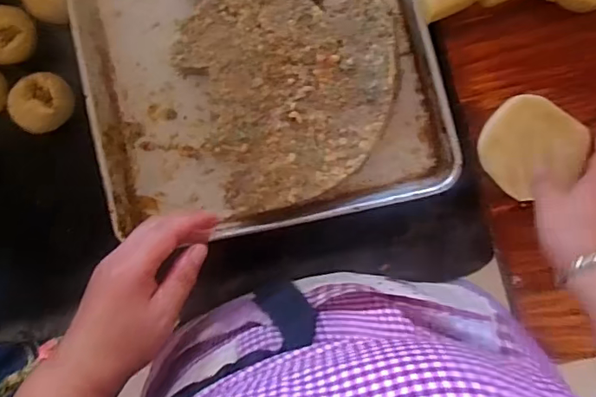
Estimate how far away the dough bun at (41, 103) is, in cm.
62.3
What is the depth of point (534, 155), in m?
0.509
